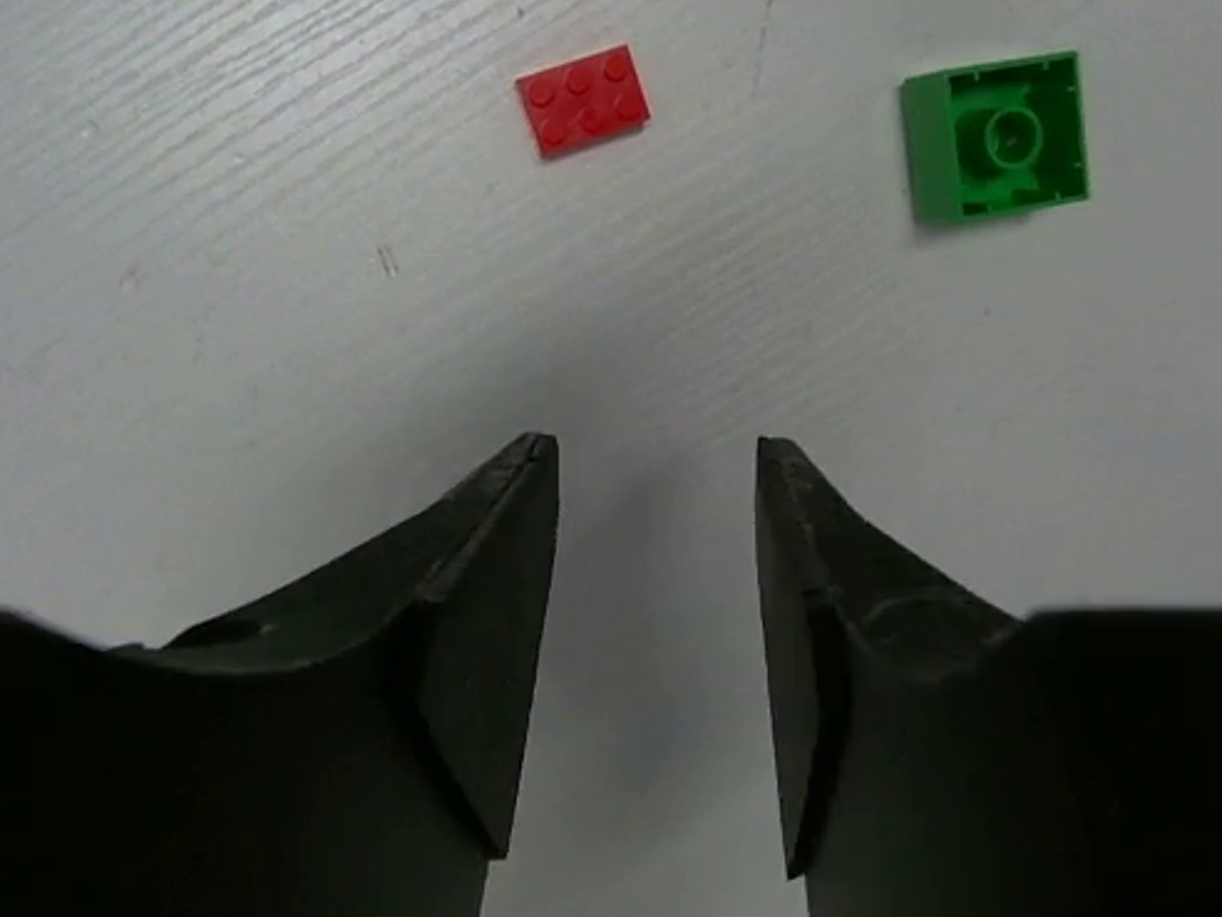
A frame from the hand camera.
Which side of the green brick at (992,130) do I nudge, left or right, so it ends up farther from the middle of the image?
Left

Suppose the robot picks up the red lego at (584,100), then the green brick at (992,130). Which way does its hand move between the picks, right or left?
Right

